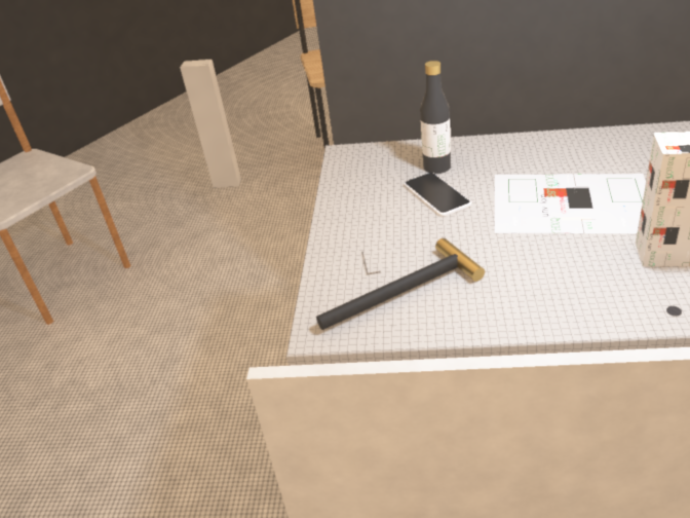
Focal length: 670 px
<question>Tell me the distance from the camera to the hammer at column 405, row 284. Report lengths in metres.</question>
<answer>1.11 m.</answer>
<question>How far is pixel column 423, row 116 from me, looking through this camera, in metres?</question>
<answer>1.36 m.</answer>
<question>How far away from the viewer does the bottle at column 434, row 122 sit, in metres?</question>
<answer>1.36 m.</answer>
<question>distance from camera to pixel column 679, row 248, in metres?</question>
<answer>1.07 m.</answer>
